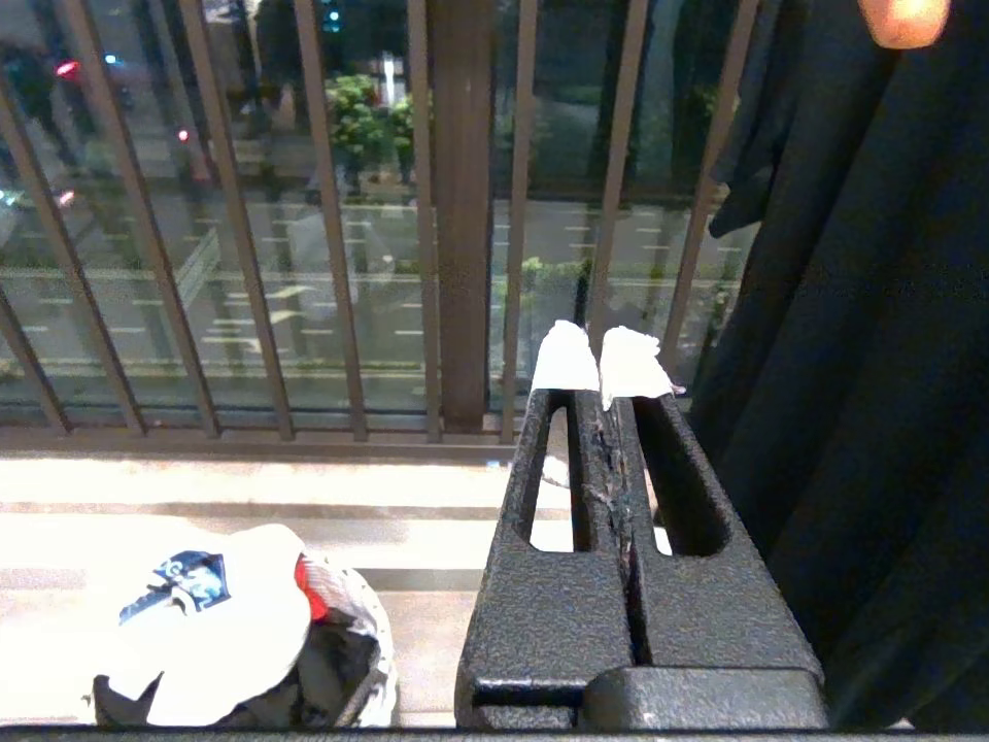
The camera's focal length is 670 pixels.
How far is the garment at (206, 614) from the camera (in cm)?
79.8
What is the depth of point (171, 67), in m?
0.78
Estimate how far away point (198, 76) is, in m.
0.78
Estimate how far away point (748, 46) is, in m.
0.75
